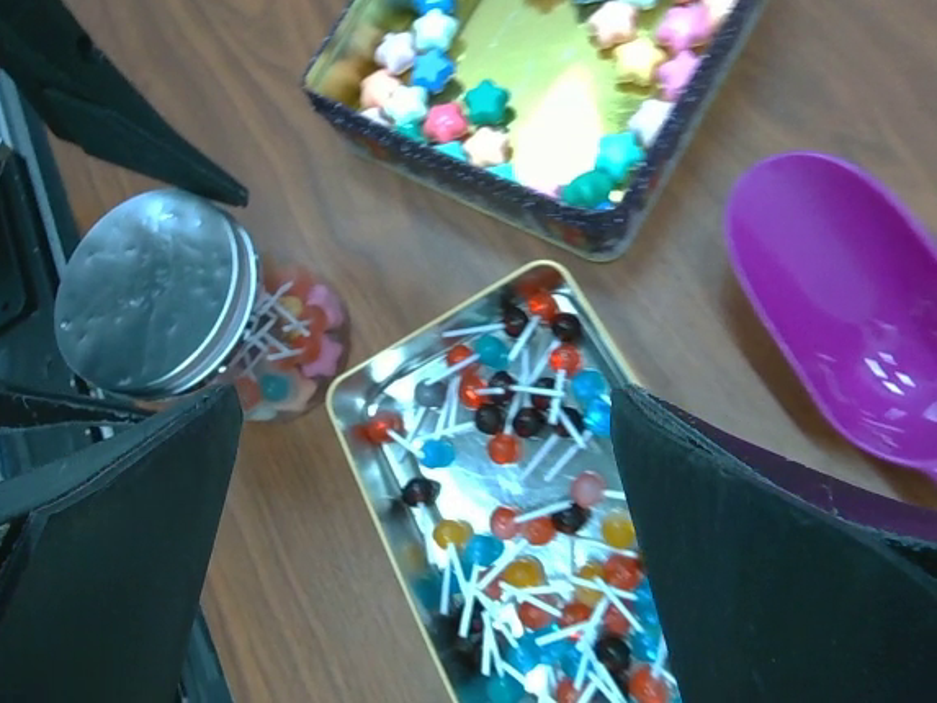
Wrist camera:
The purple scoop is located 18.9 cm from the end effector's fingertips.
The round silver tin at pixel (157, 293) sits 14.4 cm from the gripper's fingertips.
